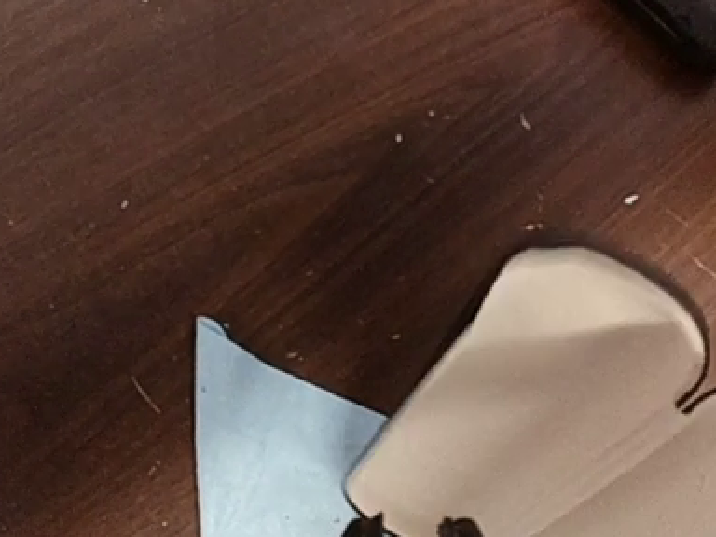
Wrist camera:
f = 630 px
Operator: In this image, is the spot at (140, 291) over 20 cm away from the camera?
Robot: yes
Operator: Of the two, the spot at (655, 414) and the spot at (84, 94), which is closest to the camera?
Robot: spot at (655, 414)
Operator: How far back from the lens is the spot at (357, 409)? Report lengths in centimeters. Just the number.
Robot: 25.9
